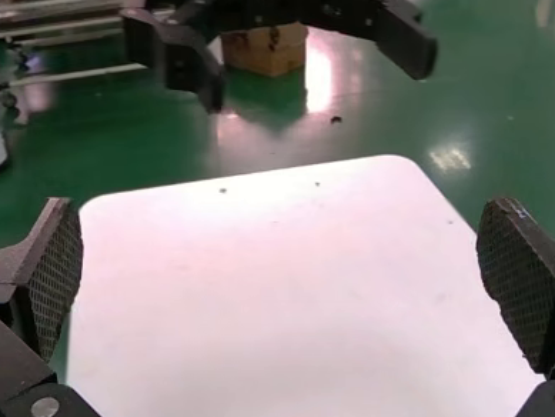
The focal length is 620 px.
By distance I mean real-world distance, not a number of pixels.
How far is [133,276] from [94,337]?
0.113 meters

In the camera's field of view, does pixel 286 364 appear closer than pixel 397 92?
Yes

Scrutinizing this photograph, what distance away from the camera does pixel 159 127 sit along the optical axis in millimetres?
2641

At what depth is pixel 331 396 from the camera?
2.200 feet

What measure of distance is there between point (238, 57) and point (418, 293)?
2512 mm

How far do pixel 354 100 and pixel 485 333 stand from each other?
2.147 meters

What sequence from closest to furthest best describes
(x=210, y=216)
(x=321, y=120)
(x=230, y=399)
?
(x=230, y=399)
(x=210, y=216)
(x=321, y=120)

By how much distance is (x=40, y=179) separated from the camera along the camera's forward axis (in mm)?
2346

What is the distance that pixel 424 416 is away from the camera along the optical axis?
2.127 feet

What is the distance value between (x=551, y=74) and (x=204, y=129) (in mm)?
1629

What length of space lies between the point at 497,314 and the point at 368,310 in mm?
150

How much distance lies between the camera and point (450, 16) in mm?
3587

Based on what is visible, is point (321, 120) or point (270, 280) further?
point (321, 120)

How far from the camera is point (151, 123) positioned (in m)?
2.675

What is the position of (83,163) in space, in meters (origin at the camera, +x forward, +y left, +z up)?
(2.427, 0.773, 0.179)

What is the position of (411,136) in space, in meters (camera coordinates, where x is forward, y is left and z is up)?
(2.522, -0.533, 0.290)

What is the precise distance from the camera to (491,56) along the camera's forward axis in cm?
311.7

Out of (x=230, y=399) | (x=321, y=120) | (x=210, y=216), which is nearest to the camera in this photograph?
(x=230, y=399)

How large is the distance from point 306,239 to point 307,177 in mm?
159

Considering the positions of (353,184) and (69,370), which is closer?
(69,370)

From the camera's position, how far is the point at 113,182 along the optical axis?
231.8 centimetres

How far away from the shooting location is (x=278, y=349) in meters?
0.724

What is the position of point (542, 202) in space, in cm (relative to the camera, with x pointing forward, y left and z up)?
(214.8, -88.8, 2.4)
